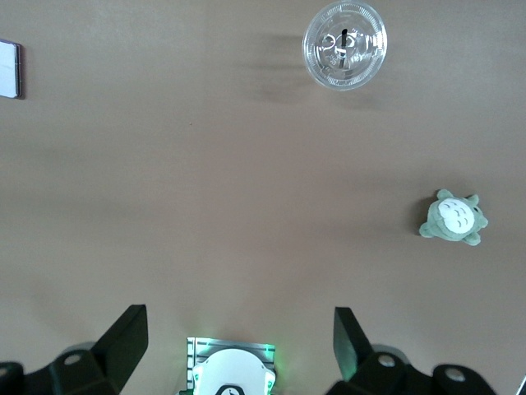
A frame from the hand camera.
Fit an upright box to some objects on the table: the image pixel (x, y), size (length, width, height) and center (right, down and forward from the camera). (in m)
- green plush toy: [450, 218]; [0.099, 0.085, 0.074]; [0.342, 0.037, 0.559] m

